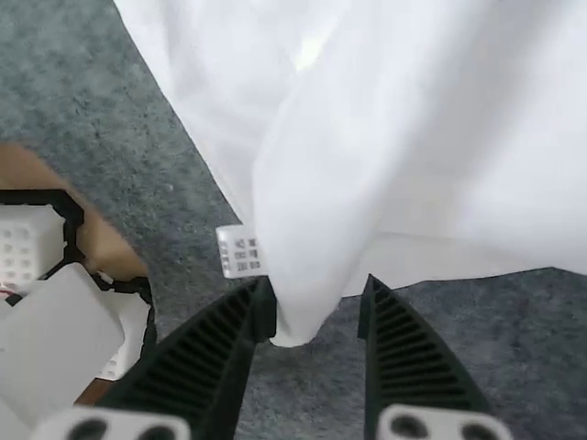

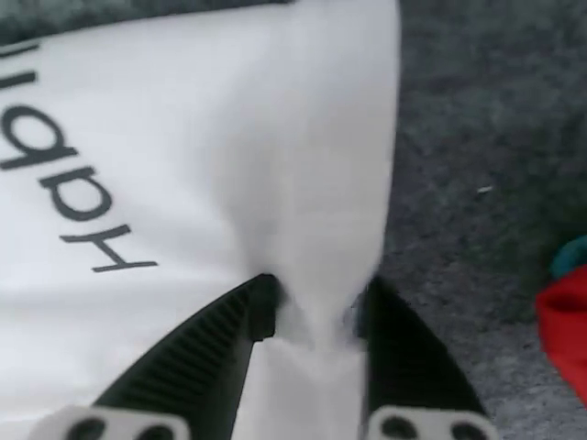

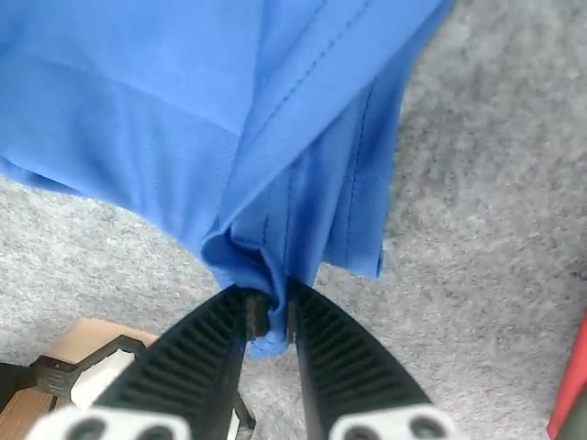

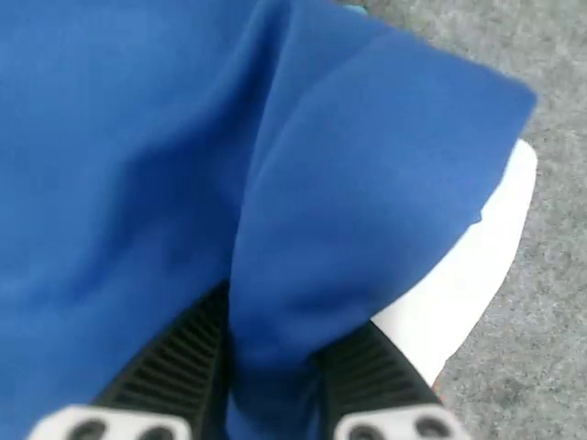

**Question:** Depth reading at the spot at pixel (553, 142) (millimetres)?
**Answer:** 178 mm

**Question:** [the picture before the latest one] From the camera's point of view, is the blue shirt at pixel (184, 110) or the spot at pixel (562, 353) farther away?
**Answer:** The spot at pixel (562, 353)

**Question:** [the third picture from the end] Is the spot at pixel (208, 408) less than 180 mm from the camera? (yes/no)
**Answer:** Yes

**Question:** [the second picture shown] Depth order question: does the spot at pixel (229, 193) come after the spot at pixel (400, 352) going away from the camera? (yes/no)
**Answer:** Yes

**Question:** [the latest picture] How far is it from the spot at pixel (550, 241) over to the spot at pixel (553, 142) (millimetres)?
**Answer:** 43 mm

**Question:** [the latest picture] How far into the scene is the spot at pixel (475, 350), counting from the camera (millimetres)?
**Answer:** 184 mm

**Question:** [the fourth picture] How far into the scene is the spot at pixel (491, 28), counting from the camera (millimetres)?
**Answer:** 179 mm

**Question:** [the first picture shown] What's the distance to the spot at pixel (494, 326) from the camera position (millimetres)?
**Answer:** 144 mm

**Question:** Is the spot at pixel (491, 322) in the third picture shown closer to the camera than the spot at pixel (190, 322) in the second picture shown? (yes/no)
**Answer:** No

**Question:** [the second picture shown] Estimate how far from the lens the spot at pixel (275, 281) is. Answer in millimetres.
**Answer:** 131 mm

